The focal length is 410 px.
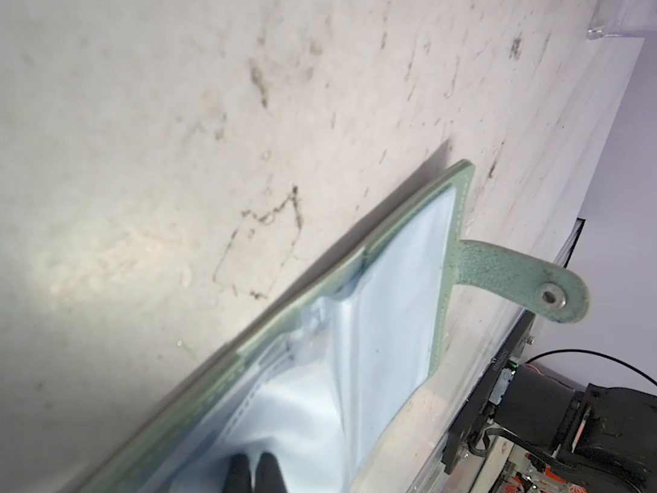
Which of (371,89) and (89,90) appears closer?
(89,90)

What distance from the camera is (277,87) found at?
0.066m

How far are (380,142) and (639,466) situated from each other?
0.426 meters

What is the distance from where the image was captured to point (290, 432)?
4.06 inches

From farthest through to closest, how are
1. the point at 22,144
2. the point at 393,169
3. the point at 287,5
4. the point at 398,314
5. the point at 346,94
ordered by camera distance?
1. the point at 398,314
2. the point at 393,169
3. the point at 346,94
4. the point at 287,5
5. the point at 22,144

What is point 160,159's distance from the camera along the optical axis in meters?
0.052

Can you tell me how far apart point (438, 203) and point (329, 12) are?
2.98 inches

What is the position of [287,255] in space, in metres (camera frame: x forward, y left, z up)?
(0.084, 0.009, -0.002)

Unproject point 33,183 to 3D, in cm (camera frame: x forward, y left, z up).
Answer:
(3.9, 3.2, 0.7)

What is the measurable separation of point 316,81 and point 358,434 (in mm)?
121

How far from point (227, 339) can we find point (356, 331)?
0.050 m

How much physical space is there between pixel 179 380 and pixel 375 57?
0.234ft

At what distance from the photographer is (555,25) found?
18.8 centimetres

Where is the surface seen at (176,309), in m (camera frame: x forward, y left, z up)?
(0.063, 0.025, -0.010)

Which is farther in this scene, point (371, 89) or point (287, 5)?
point (371, 89)

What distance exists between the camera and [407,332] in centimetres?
15.5

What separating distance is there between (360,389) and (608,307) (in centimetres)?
68.2

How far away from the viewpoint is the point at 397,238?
0.389 ft

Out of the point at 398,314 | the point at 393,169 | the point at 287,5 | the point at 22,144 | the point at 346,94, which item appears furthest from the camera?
the point at 398,314

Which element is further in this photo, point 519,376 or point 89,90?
point 519,376

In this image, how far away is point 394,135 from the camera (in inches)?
4.08

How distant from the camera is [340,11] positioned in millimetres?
73

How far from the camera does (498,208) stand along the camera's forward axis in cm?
22.5
